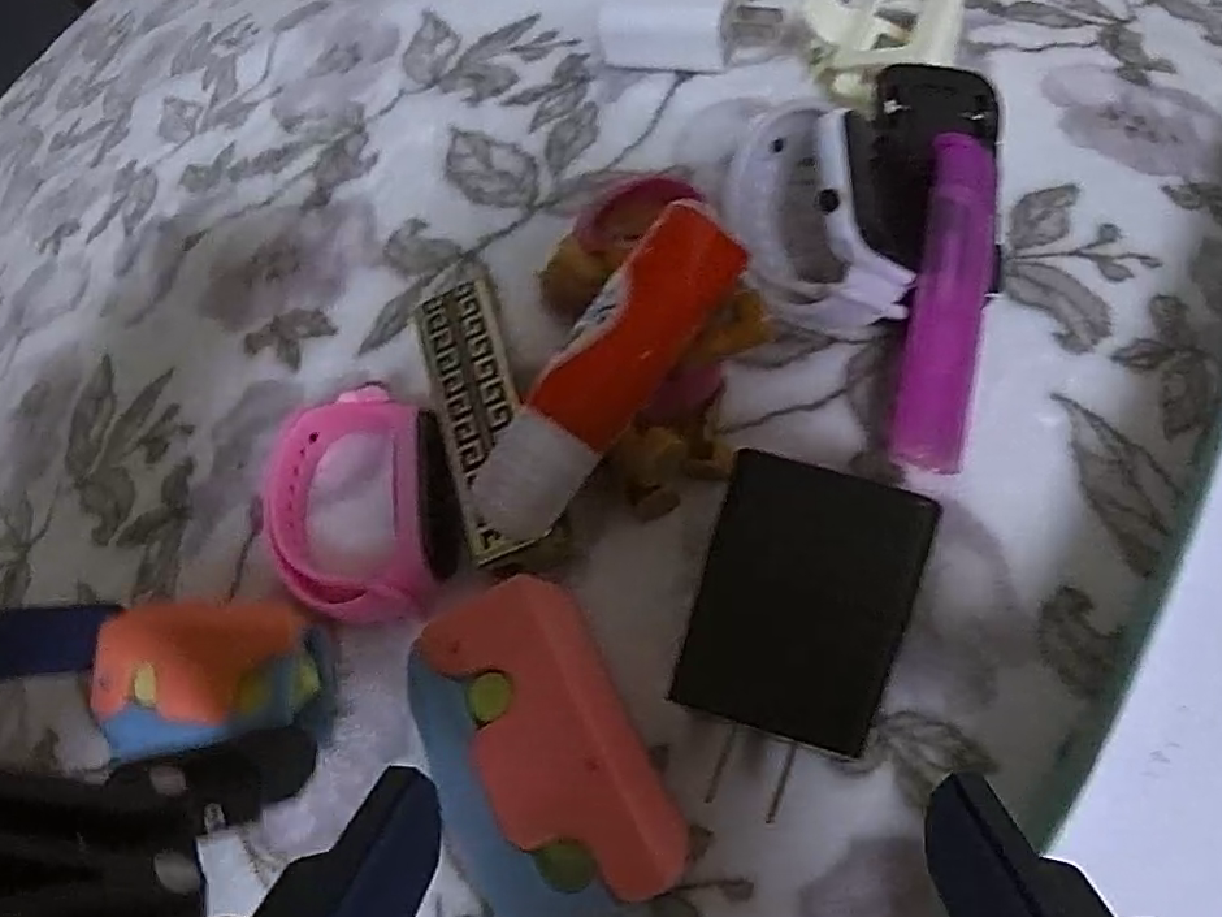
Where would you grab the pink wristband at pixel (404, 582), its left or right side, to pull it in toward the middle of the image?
right
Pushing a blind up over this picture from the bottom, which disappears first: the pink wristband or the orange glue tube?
the pink wristband
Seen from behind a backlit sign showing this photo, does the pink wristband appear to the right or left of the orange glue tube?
right
